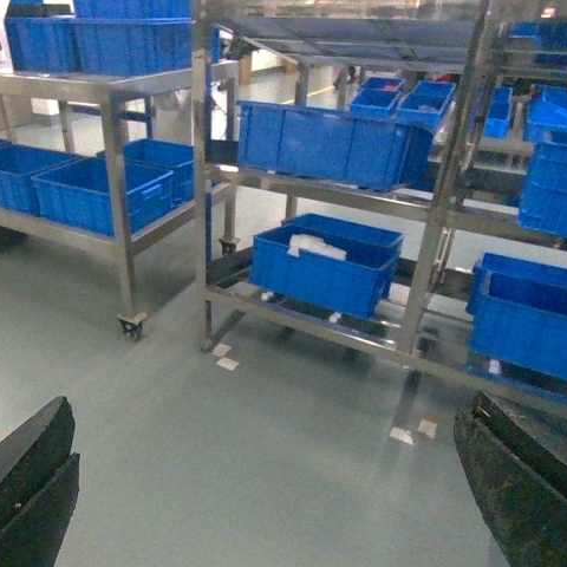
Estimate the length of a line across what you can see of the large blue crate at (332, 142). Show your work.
Physical span ≈ 16.4 cm
Opposite edges: (327, 178), (337, 111)
Span in pixels = √((337 - 327)² + (178 - 111)²) = 68 px
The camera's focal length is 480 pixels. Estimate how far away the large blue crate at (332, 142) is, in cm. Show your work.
Depth = focal length · physical span / span in pixels = 480 · 16.4 / 68 = 115.8 cm
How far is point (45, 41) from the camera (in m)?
1.652
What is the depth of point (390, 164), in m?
1.159
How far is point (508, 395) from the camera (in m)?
1.197
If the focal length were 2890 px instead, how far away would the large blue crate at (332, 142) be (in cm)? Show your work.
Depth = focal length · physical span / span in pixels = 2890 · 16.4 / 68 = 697.0 cm
